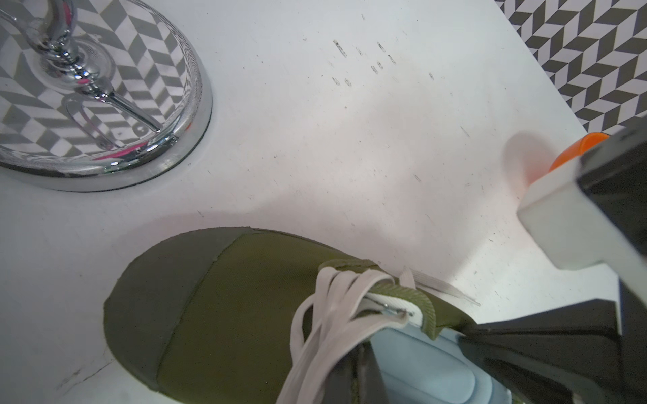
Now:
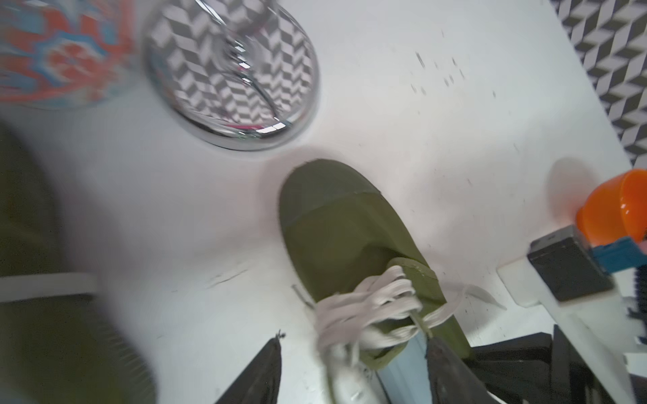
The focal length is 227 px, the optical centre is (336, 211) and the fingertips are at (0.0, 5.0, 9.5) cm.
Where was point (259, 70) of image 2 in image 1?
[118, 76]
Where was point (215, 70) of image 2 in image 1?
[42, 88]
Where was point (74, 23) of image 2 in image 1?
out of view
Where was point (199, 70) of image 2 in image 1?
[14, 87]
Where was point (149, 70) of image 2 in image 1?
out of view
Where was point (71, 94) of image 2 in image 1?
out of view
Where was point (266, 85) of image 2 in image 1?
[144, 94]
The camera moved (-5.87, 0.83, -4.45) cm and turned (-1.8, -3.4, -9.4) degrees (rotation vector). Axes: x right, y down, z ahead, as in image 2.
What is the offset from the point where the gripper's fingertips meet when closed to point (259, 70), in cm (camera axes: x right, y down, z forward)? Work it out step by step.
In image 1: (118, 76)
Lens distortion: small
Corrected for the turn = (118, 76) rotated by (1.8, 3.4, 9.4) degrees = (162, 41)
Disparity in x = 162 - 259 = -97 px
Pixels from centre = 162 - 336 = -174 px
Depth = (focal length × move right - pixels from centre × move ahead) / disparity = (227 × (-5.87) - (-174) × (-4.45)) / (-97) = (-1332.49 - 774.3) / (-97) = -2106.79 / (-97) = 21.7 cm
Right of the camera ≈ -7.4 cm
Down from the camera ≈ -12.8 cm
From the fingertips = (right, down, depth) - fingertips = (-7.4, -12.8, 21.7) - (0.0, 5.0, 9.5) = (-7.4, -17.8, 12.2) cm
Between the fingers? no
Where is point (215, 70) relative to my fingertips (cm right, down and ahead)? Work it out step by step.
In image 1: (42, 88)
Lens distortion: small
Corrected for the turn = (42, 88) rotated by (1.8, 3.4, 9.4) degrees = (93, 44)
Disparity in x = 93 - 215 = -122 px
Pixels from centre = 93 - 336 = -243 px
Depth = (focal length × move right - pixels from centre × move ahead) / disparity = (227 × (-5.87) - (-243) × (-4.45)) / (-122) = (-1332.49 - 1081.35) / (-122) = -2413.84 / (-122) = 19.8 cm
Right of the camera ≈ -10.7 cm
Down from the camera ≈ -11.6 cm
From the fingertips = (right, down, depth) - fingertips = (-10.7, -11.6, 19.8) - (0.0, 5.0, 9.5) = (-10.7, -16.6, 10.3) cm
Between the fingers? no
